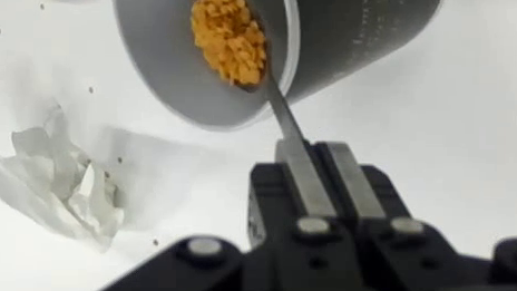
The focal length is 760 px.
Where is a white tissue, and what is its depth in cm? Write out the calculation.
Position in the image: (49, 182)
Edges: (27, 214), (95, 164)
Apparent size = sqrt((95 - 27)**2 + (214 - 164)**2) = 84 px
Physical size ~ 5.9 cm
Distance from the camera = focal length * physical size / apparent size = 760 * 5.9 / 84 = 53.4 cm
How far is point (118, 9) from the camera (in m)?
0.293
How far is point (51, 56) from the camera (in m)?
0.528
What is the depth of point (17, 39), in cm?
55.7
